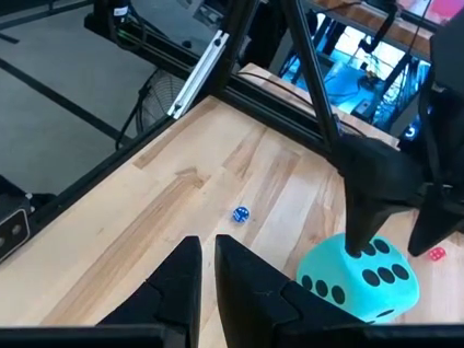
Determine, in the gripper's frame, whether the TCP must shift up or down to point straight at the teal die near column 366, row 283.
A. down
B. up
A
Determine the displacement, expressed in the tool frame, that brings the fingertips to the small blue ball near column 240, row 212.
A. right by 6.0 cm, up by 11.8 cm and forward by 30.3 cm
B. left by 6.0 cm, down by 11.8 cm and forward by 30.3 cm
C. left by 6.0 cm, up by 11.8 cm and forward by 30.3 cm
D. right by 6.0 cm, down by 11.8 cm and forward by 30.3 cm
D
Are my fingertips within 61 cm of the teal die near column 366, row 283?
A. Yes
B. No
A
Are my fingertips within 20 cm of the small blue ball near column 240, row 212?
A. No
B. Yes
A
